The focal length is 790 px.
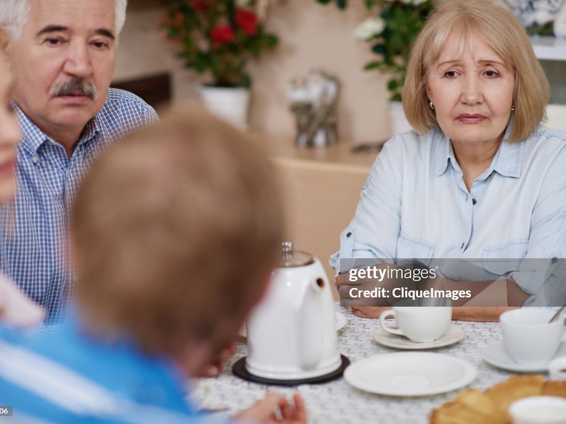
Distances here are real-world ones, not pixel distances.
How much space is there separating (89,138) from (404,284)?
2.42ft

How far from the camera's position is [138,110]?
1845mm

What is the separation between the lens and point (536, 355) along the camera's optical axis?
1.10 metres

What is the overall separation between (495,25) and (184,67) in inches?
79.8

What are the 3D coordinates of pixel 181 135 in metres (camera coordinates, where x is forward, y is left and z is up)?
(0.65, 0.08, 0.06)

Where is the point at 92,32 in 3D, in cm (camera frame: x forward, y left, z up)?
(164, 39, 37)

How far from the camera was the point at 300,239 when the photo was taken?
9.76ft

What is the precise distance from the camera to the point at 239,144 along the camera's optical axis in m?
0.67

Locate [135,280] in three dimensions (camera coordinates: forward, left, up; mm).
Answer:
(616, 115, -53)

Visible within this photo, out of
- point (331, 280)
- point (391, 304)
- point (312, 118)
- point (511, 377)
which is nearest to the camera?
point (511, 377)

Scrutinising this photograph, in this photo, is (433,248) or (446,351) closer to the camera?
(446,351)

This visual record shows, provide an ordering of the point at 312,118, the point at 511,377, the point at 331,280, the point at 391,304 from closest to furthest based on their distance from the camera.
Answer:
the point at 511,377
the point at 391,304
the point at 331,280
the point at 312,118

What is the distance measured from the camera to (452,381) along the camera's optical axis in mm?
1070

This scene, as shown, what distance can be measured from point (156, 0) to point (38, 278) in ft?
7.52

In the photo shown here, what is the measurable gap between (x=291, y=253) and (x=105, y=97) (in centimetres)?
73

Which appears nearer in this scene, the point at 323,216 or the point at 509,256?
the point at 509,256

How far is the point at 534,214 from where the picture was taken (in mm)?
1658

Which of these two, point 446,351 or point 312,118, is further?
point 312,118

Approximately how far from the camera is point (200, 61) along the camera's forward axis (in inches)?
135

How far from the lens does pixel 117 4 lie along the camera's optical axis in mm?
1722

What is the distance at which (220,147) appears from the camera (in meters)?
0.65

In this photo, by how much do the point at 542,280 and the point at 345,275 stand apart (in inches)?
15.3

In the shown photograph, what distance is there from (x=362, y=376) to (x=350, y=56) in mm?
2323
